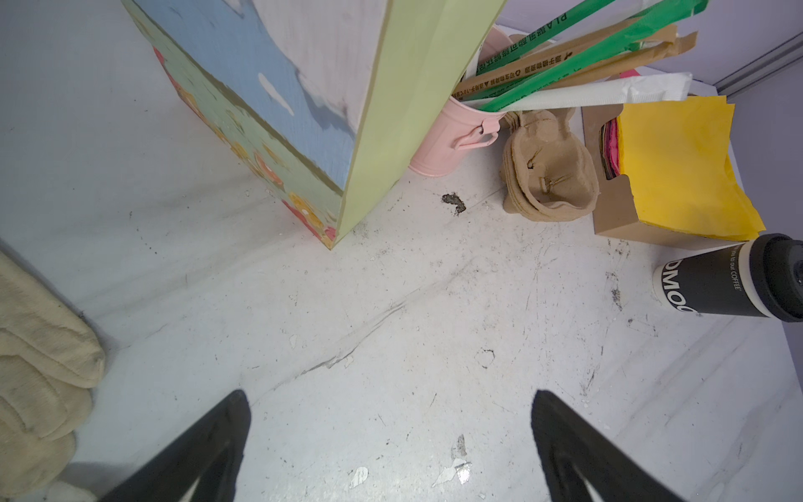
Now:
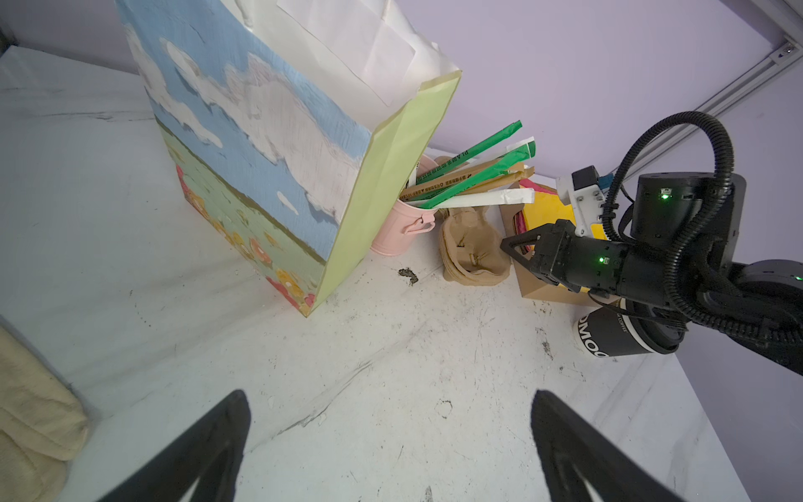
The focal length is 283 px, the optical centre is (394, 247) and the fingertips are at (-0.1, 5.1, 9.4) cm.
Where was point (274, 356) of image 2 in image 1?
[295, 292]
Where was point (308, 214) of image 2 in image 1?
[308, 115]
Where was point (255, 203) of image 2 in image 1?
[239, 98]
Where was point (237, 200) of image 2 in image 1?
[221, 94]
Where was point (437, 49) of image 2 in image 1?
out of view
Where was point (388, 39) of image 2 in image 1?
out of view
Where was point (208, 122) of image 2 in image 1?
out of view
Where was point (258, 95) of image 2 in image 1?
out of view
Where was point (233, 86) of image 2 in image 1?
out of view
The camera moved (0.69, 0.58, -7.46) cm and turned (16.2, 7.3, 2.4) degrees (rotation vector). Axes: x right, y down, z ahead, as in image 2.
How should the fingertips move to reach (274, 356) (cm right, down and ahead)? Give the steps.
Match in image 1: (295, 292)
Lens distortion: small, but non-square pixels can throw off triangulation
Depth by eye ~ 31.3 cm
Right of the camera ~ -13.3 cm
Down from the camera ~ 11.3 cm
From the fingertips = (right, down, depth) - fingertips = (-13.3, 11.3, 31.3) - (-0.1, 5.1, 9.4) = (-13.2, 6.2, 21.9) cm
Would the fingertips close on that exact spot? no
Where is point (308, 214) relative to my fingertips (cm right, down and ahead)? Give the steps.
Match in image 1: (308, 115)
Lens distortion: small
Corrected for the turn = (308, 115) rotated by (-16.2, -7.3, -2.4) degrees = (272, 204)
Disparity in x = 272 - 308 = -36 px
Pixels from centre = 272 - 394 = -122 px
Depth = (focal length * move right - pixels from centre * move ahead) / disparity = (283 * 0.69 - (-122) * (-7.46)) / (-36) = (195.27 - 910.12) / (-36) = -714.85 / (-36) = 19.9 cm
Right of the camera ~ -6.0 cm
Down from the camera ~ -2.1 cm
From the fingertips = (right, down, depth) - fingertips = (-6.0, -2.1, 19.9) - (-0.1, 5.1, 9.4) = (-5.9, -7.2, 10.5) cm
Would the fingertips close on that exact spot? no
